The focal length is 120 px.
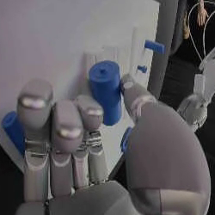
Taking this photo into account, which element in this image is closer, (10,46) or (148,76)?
(10,46)

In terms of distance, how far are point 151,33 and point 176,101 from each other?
1263mm

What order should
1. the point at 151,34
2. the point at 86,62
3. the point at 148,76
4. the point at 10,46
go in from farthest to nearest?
the point at 148,76 > the point at 151,34 > the point at 86,62 > the point at 10,46

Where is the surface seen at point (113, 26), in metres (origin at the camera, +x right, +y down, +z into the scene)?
(0.009, -0.095, 0.154)

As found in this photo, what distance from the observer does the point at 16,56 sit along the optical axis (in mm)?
73

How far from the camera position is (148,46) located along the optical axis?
0.252 m

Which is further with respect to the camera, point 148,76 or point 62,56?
point 148,76

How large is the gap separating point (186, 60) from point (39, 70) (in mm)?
2927

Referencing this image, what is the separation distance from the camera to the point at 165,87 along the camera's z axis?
4.853 ft

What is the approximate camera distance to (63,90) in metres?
0.122

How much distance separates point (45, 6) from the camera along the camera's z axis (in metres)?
0.077

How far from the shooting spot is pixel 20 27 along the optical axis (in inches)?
2.66

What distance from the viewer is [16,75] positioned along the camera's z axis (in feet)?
0.255

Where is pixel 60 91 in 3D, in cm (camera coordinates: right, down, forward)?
(-5.1, -1.4, 12.0)

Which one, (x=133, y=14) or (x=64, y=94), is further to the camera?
(x=133, y=14)

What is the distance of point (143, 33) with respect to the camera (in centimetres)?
23.6

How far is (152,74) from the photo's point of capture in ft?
1.360

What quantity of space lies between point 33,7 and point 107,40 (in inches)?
4.01

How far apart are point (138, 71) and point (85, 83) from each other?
16.6cm

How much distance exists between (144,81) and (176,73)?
1.869 m

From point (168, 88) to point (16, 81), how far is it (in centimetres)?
167.4

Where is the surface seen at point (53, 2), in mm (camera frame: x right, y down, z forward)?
(-47, -75, 81)

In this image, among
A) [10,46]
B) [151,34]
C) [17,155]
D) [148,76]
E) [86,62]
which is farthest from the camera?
[148,76]
